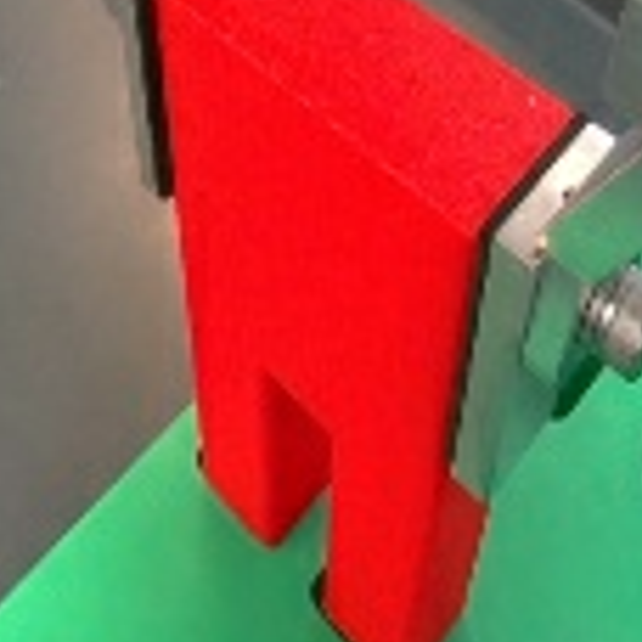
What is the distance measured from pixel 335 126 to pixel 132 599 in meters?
0.110

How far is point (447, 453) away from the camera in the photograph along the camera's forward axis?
0.447 feet

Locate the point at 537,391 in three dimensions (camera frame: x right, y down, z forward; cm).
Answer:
(3.1, 0.8, 12.6)

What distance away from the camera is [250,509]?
0.197 meters

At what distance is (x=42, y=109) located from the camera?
0.344m

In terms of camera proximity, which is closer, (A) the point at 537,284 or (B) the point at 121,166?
(A) the point at 537,284

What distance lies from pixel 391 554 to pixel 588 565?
0.069 m

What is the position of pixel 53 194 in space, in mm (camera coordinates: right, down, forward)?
(-98, -34, 323)

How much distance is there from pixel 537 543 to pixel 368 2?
113 mm

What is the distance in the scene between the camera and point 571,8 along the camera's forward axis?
384 mm

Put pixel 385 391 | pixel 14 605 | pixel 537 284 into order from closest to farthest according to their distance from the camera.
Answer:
pixel 537 284, pixel 385 391, pixel 14 605

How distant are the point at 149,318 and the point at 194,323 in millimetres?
127

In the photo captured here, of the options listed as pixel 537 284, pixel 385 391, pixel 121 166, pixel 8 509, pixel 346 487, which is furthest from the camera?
pixel 121 166

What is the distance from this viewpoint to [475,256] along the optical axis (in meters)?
0.112

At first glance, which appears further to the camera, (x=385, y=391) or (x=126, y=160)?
(x=126, y=160)

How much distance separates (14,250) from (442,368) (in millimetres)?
225

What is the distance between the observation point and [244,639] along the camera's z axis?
0.191m

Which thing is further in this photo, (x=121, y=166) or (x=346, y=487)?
(x=121, y=166)

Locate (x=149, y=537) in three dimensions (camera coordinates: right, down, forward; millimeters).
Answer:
(-40, 38, 203)

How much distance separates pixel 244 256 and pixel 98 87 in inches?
8.82

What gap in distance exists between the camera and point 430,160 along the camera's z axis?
0.381 feet

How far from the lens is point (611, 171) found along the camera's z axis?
0.104m

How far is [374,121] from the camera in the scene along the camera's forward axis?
0.120 metres
